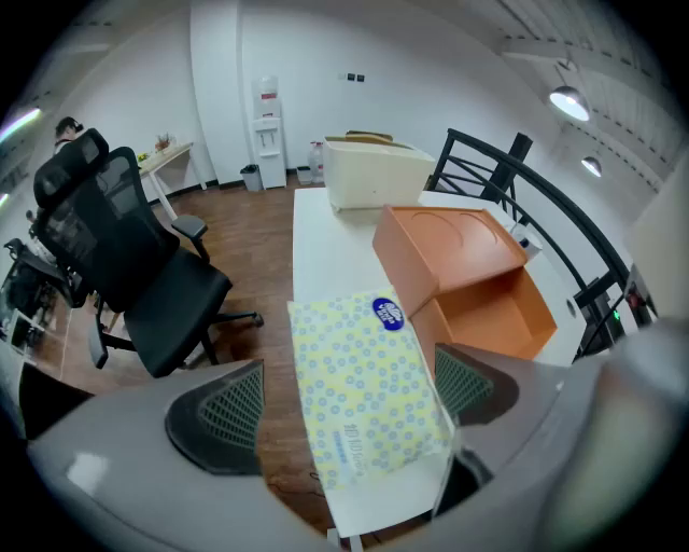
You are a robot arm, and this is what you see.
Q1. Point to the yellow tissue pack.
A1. x=366, y=394

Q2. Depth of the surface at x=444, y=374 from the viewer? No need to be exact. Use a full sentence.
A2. In camera coordinates, the surface at x=444, y=374 has a depth of 3 inches.

